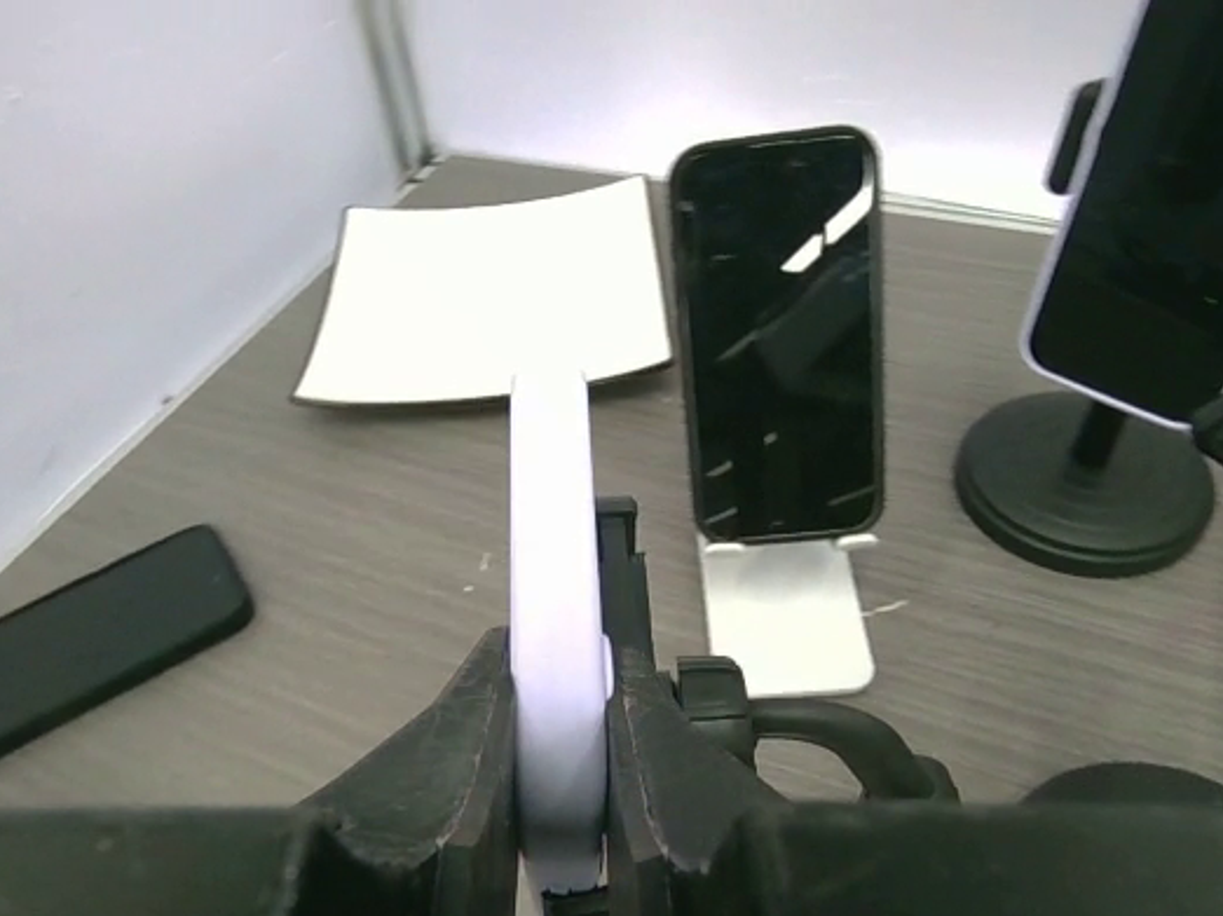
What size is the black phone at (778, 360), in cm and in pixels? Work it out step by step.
Real span ≈ 14.7 cm
Edges: (772, 136), (784, 539)
Span in the image = √((784 - 772)² + (539 - 136)²) = 403 px
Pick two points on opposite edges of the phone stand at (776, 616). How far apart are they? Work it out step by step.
Real span ≈ 6.6 cm
Edges: (707, 617), (861, 615)
Span in the image = √((861 - 707)² + (617 - 615)²) = 154 px
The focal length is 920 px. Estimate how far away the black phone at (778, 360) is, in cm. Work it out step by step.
Depth = focal length × real span / span in the image = 920 × 14.7 / 403 = 33.6 cm
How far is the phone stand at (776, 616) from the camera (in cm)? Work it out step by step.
Depth = focal length × real span / span in the image = 920 × 6.6 / 154 = 39.4 cm
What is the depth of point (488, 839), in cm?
8.2
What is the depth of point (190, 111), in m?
0.59
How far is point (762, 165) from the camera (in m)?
0.32
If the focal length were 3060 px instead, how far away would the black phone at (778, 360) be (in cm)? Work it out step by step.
Depth = focal length × real span / span in the image = 3060 × 14.7 / 403 = 111.6 cm
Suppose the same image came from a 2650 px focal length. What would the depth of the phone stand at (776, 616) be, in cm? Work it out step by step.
Depth = focal length × real span / span in the image = 2650 × 6.6 / 154 = 113.6 cm
